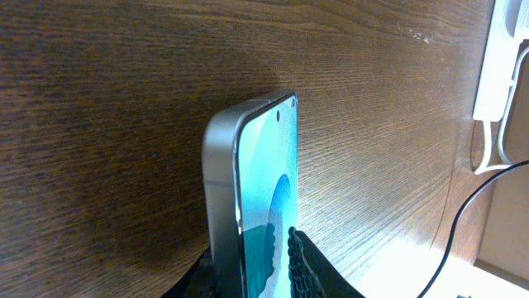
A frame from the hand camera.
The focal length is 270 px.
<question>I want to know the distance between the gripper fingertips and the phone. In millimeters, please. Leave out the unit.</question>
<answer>47</answer>
